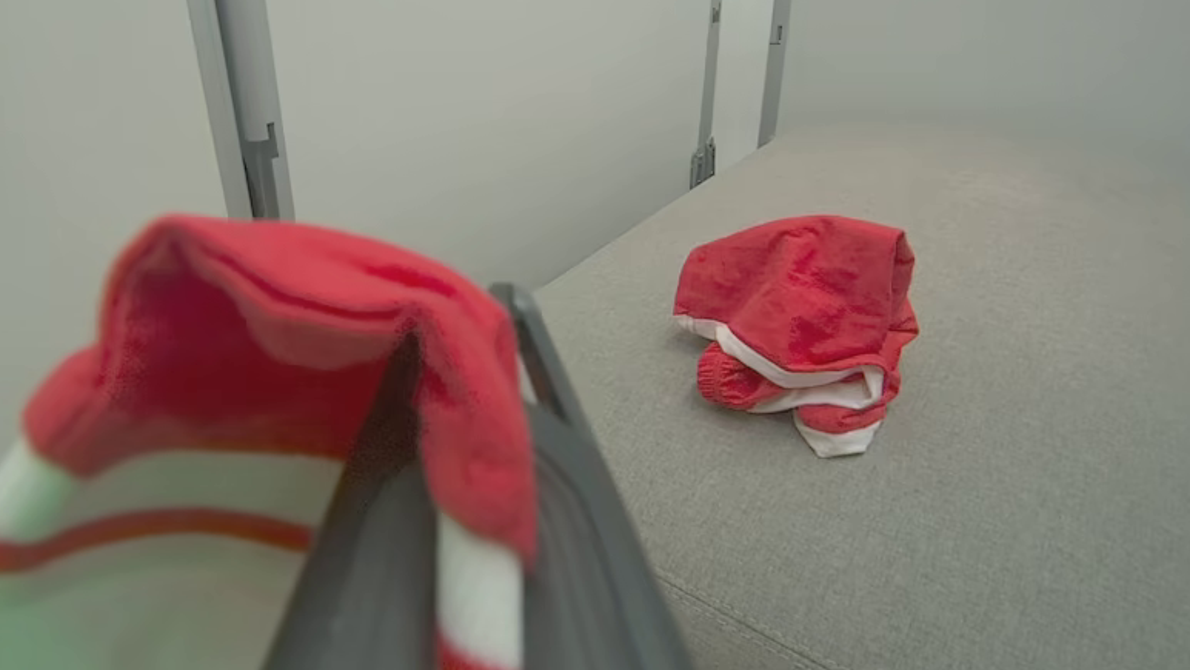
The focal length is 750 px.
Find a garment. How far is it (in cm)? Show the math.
Pixel: (796, 284)
Endpoints: (771, 411), (820, 216)
Size in pixels = √((820 - 771)² + (411 - 216)²) = 201 px
Real size ≈ 13.0 cm
Distance = focal length · real size / size in pixels = 750 · 13.0 / 201 = 48.5 cm
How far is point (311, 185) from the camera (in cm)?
77.2
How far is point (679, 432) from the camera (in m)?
0.490
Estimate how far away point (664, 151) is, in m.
1.450
